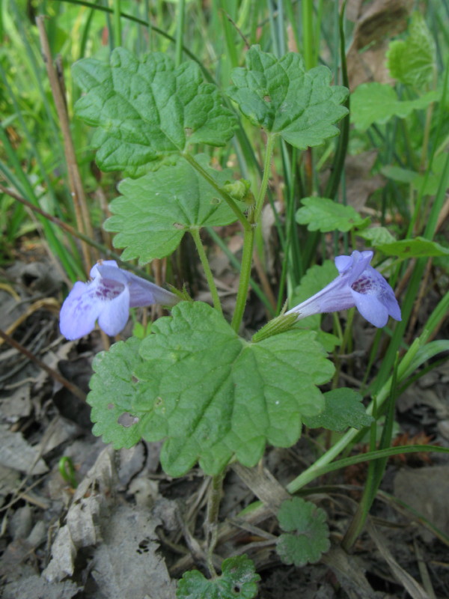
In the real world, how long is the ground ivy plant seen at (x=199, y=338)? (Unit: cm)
11.1 centimetres

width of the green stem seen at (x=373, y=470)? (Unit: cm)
0.4 centimetres

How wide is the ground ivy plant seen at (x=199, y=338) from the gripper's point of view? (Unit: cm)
6.3 centimetres

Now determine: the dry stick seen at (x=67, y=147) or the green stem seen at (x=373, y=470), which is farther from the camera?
The dry stick

